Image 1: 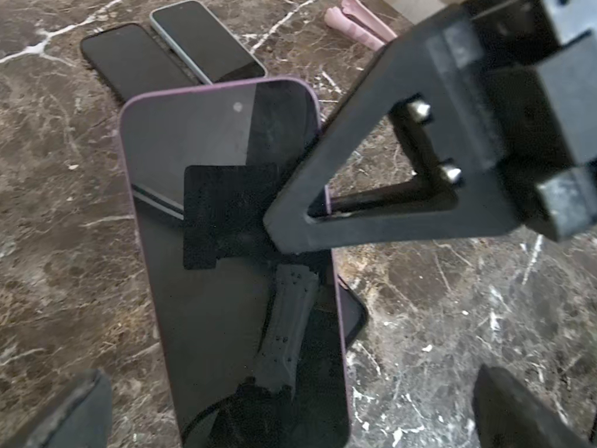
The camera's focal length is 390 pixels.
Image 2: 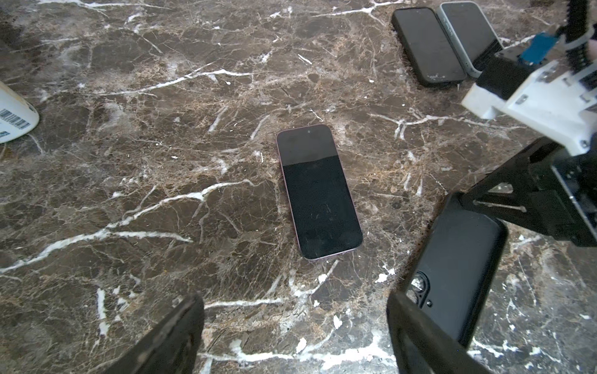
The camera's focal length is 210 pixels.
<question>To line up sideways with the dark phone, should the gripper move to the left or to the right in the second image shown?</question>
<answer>Right</answer>
